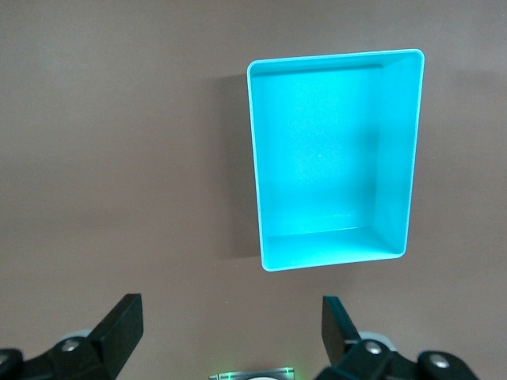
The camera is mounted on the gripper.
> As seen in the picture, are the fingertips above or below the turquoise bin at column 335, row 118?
In the picture, the fingertips are below the turquoise bin at column 335, row 118.
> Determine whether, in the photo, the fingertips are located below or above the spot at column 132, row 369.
The fingertips appear above the spot at column 132, row 369 in the photo.
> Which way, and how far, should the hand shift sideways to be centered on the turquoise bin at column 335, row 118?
Lining my fingers up with the turquoise bin takes a sideways move of 15.3 cm right.
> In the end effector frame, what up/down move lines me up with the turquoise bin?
In the gripper's frame, the turquoise bin sits relative to its pointing line, up or down, at 14.3 cm up.
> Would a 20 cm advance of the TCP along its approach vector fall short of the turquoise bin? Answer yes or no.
Yes
